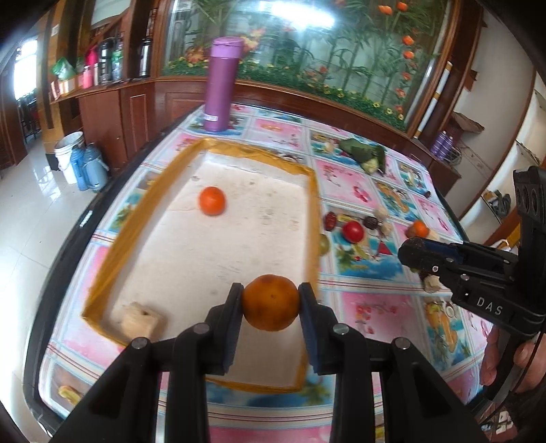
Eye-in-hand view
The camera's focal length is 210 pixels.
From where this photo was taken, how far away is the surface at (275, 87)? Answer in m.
about 1.010 meters

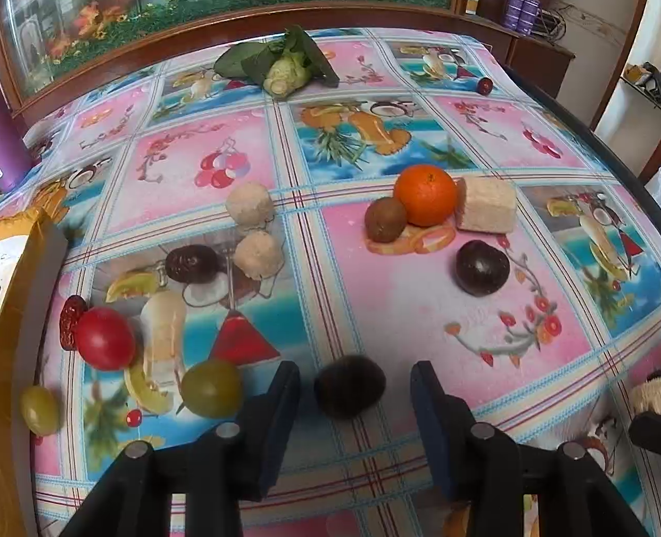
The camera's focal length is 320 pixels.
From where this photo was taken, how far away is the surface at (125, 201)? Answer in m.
about 0.192 meters

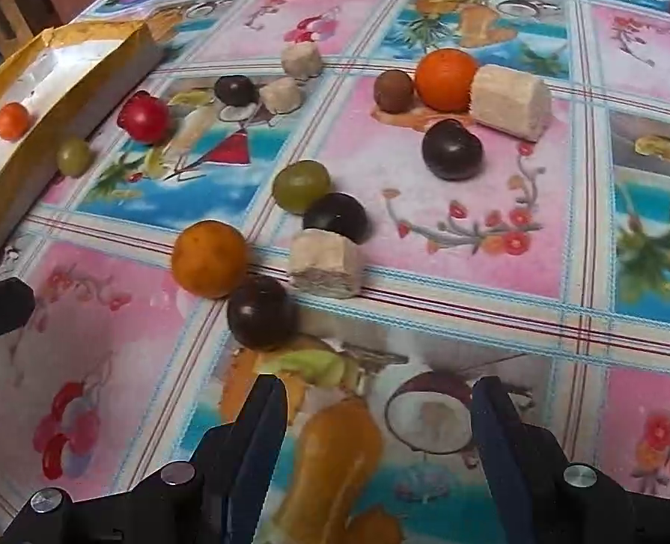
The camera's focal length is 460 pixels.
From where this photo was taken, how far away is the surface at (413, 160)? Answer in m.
about 0.212 meters

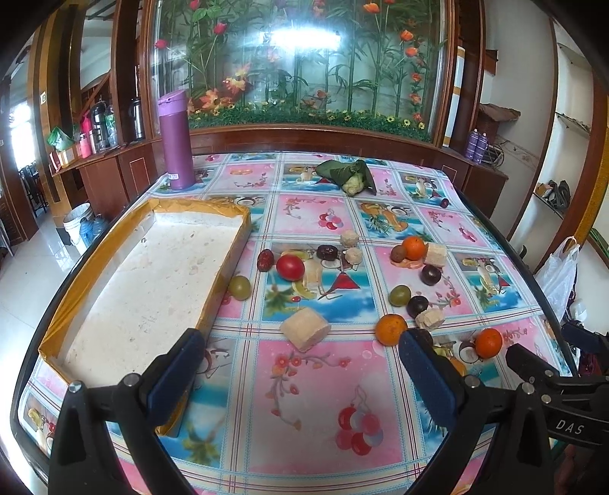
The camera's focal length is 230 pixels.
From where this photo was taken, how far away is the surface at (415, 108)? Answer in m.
about 1.083 meters

